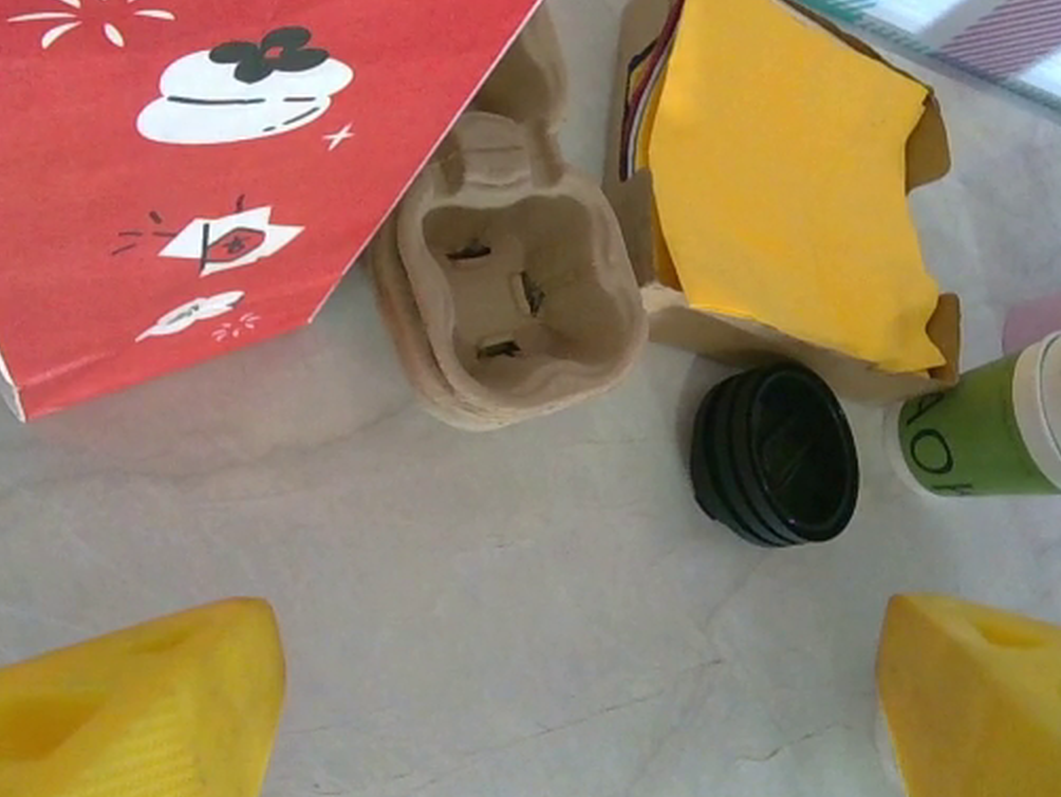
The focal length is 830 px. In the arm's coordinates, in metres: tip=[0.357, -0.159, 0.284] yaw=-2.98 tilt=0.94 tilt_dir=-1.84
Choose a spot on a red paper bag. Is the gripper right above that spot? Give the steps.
Red paper bag: pixel (182, 94)
Where the gripper would land: (216, 648)
Error right in the image: about -0.049 m
Error up in the image: about 0.092 m
Image right, in the arm's axes = (cos(yaw), sin(yaw)) = (cos(-2.98), sin(-2.98)) = (-0.987, -0.161)
Image up, in the arm's axes = (-sin(yaw), cos(yaw)) = (0.161, -0.987)
Move = error right * image right + error up * image up = -0.049 * (-0.987, -0.161) + 0.092 * (0.161, -0.987) = (0.063, -0.083) m
Target = tip + move = (0.357, -0.159) + (0.063, -0.083) = (0.420, -0.242) m
Length of the move = sqrt(0.063^2 + (-0.083)^2) = 0.104 m
Lined up (within 0.02 m)? 0.104 >= 0.02, so no
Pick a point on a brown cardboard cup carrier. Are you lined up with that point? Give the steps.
Brown cardboard cup carrier: pixel (512, 273)
Where the gripper would land: (216, 648)
Error right in the image: about 0.099 m
Error up in the image: about 0.159 m
Image right, in the arm's axes = (cos(yaw), sin(yaw)) = (cos(-2.98), sin(-2.98)) = (-0.987, -0.161)
Image up, in the arm's axes = (-sin(yaw), cos(yaw)) = (0.161, -0.987)
Move = error right * image right + error up * image up = 0.099 * (-0.987, -0.161) + 0.159 * (0.161, -0.987) = (-0.072, -0.173) m
Target = tip + move = (0.357, -0.159) + (-0.072, -0.173) = (0.285, -0.332) m
Length of the move = sqrt((-0.072)^2 + (-0.173)^2) = 0.187 m
Lined up (within 0.02 m)? 0.187 >= 0.02, so no
